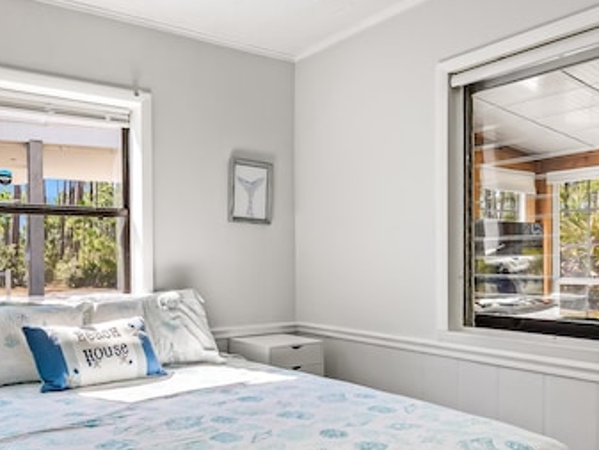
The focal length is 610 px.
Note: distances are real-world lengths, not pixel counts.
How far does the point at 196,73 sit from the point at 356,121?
1043 millimetres

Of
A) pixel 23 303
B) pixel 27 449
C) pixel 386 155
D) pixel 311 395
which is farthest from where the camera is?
pixel 386 155

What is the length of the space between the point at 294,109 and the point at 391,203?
117 centimetres

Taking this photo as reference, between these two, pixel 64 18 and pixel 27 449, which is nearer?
pixel 27 449

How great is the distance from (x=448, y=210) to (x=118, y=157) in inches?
76.2

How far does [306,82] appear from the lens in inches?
164

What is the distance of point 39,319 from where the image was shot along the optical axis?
2.81 m

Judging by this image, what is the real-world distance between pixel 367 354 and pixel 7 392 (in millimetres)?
1990

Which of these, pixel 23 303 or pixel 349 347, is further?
pixel 349 347

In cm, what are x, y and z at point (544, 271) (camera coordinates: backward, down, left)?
(-293, 22, -113)

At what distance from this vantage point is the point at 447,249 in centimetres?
320

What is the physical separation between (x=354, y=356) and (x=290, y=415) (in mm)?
1600

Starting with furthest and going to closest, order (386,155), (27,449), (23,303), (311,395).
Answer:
(386,155) → (23,303) → (311,395) → (27,449)

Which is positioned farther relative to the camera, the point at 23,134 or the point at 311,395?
the point at 23,134

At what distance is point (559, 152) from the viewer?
2925mm

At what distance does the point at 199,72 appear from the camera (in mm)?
3826

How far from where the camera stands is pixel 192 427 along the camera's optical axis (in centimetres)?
202

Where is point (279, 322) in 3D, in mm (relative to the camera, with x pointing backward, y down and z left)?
(-4132, 662, 138)

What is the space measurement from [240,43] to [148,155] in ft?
3.26

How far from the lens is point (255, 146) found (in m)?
4.06

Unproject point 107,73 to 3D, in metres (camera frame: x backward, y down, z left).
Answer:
(-3.45, -0.87, 1.10)

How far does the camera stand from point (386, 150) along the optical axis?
11.6 ft

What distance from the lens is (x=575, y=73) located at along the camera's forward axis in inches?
111
